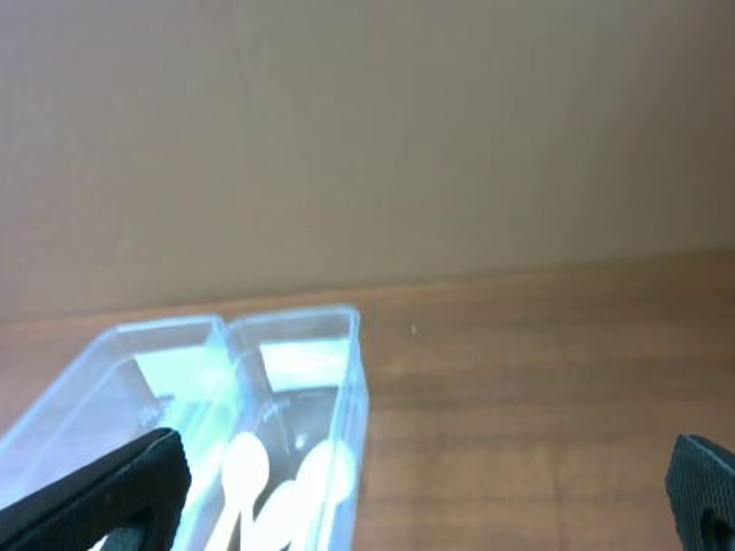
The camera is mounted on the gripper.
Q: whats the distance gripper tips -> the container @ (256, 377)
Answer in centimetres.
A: It's 44.6 cm.
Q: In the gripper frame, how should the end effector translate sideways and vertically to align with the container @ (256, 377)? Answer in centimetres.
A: Move the gripper 17.5 cm left and 23.2 cm down.
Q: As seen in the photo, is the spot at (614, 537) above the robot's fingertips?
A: No.
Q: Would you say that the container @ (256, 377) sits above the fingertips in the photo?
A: Yes.
